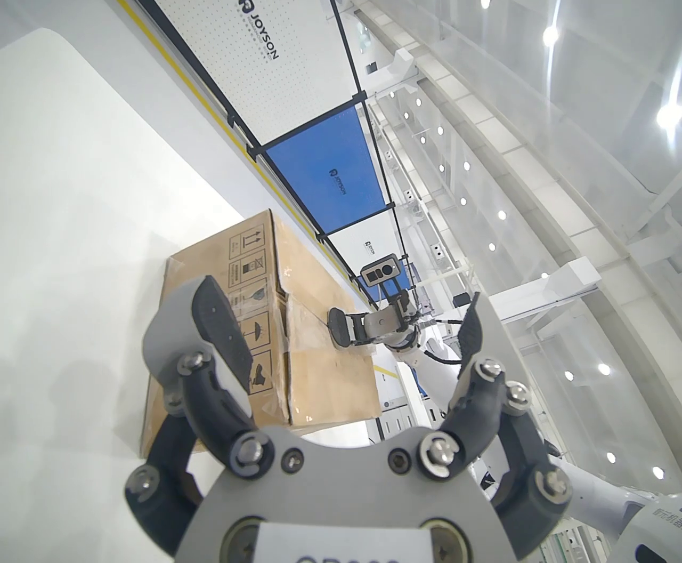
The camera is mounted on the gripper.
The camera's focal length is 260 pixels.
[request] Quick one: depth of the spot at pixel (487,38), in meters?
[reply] 4.758
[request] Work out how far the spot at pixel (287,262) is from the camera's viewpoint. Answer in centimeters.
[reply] 29.2
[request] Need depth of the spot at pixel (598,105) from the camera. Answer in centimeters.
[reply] 352.3
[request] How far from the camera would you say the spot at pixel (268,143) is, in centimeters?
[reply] 231.8
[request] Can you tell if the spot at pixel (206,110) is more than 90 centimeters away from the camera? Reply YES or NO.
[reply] YES.
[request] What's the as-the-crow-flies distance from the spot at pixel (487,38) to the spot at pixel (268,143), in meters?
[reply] 5.653
